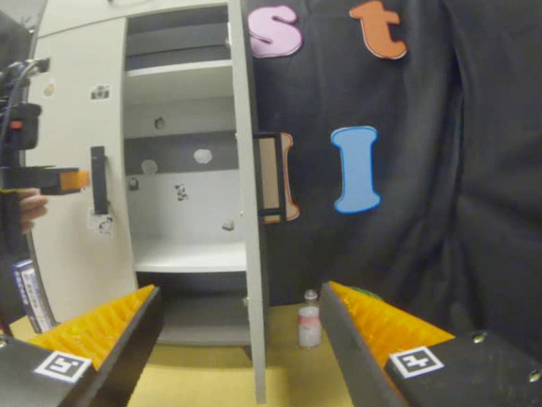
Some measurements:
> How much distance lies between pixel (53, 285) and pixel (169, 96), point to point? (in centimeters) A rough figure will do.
63 cm
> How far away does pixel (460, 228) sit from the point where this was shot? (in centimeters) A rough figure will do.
95 cm
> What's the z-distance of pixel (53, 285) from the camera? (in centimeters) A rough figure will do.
52 cm
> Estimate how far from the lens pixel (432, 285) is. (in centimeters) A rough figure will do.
106 cm
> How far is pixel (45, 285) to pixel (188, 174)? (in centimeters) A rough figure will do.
52 cm
